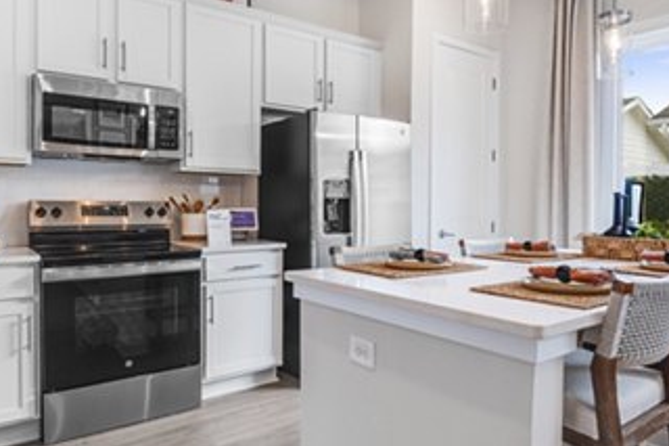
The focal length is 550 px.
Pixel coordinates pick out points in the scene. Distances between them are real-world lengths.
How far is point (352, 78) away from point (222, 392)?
245 centimetres

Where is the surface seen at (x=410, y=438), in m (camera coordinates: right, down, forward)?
(0.23, 0.62, 1.56)

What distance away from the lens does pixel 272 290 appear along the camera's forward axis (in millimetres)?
3706

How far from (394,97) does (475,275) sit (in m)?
2.61

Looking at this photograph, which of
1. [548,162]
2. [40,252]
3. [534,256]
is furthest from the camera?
[548,162]

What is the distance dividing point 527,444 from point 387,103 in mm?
3463

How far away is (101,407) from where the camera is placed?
10.0 feet

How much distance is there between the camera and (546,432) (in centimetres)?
124

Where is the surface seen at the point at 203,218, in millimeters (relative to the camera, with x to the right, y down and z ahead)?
(-847, -30, 3803)

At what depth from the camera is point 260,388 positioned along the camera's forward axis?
12.1 feet

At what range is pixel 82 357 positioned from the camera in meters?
3.00

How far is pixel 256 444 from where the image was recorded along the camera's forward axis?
2.83m

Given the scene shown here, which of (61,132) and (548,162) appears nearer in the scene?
(61,132)

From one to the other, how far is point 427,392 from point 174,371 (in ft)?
7.05

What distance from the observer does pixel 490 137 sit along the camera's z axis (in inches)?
185

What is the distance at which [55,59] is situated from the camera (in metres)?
3.18

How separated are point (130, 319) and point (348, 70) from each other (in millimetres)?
2357

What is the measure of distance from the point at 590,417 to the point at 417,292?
570 millimetres

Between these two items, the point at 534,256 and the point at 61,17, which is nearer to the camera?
the point at 534,256

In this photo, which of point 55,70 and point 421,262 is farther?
point 55,70

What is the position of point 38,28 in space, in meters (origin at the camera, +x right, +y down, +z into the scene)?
(-1.55, -1.04, 3.13)

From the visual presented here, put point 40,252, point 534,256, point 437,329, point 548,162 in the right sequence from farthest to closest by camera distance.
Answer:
point 548,162, point 40,252, point 534,256, point 437,329

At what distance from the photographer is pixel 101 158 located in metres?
3.40
